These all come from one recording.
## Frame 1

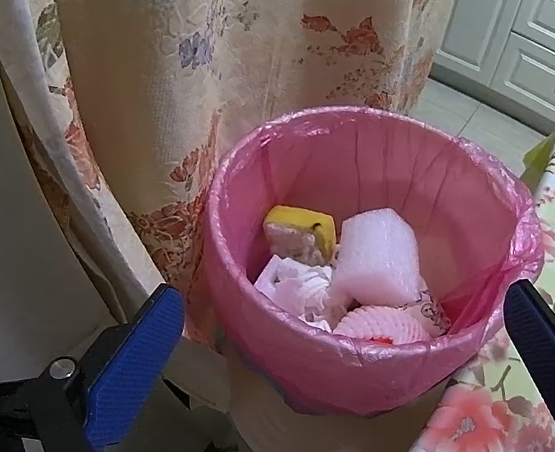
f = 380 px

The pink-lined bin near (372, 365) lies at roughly 18.5 centimetres from the camera.
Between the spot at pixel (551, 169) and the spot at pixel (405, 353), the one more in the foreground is the spot at pixel (405, 353).
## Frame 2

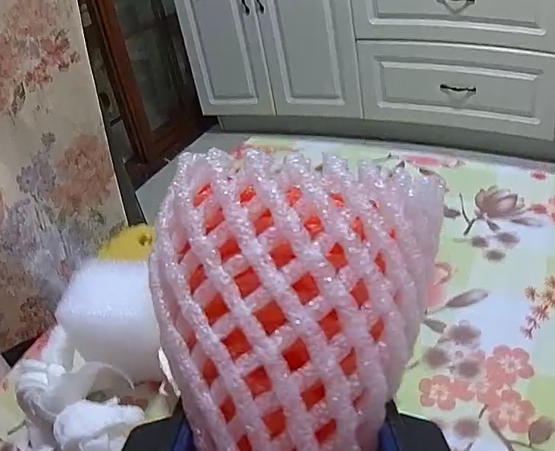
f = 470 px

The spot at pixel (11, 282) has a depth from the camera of 52.4 centimetres.
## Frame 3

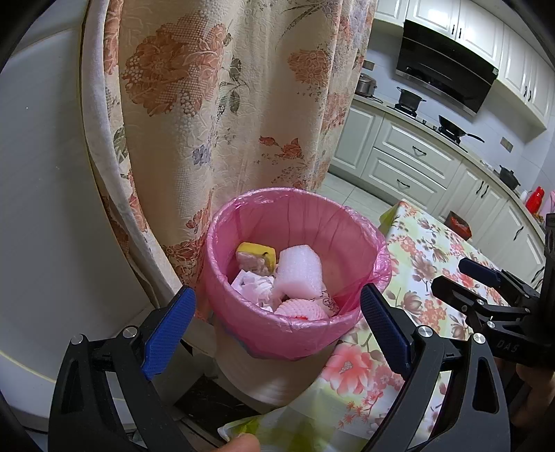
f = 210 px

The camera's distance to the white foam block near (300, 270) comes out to 32.0 centimetres.
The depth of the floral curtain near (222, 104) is 21.5 centimetres.
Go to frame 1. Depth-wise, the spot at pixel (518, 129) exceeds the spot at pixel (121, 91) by 134.3 centimetres.
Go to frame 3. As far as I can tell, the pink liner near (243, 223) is 34.3 centimetres from the camera.
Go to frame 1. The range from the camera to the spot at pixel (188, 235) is 25.3 centimetres.
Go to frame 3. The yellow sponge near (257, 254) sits 34.3 centimetres from the camera.
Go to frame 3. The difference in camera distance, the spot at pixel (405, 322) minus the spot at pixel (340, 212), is -26.3 centimetres.
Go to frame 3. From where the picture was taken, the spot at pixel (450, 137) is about 124.7 centimetres away.
